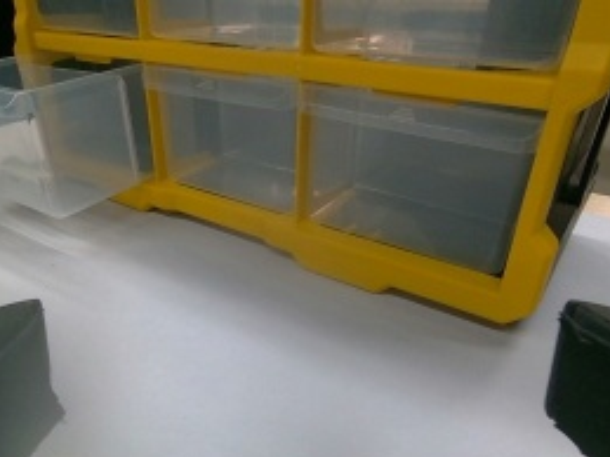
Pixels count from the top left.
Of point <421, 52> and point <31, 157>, point <31, 157> is lower.
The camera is 16 centimetres above the tabletop.
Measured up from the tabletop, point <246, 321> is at 0 centimetres.
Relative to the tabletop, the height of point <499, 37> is 13 centimetres.
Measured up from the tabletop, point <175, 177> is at 3 centimetres.
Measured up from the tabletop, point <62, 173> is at 5 centimetres.
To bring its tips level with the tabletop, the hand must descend 9 centimetres.
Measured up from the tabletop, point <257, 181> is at 4 centimetres.
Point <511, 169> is 8 centimetres above the tabletop.
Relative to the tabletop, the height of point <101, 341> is 0 centimetres.
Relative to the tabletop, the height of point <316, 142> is 7 centimetres.
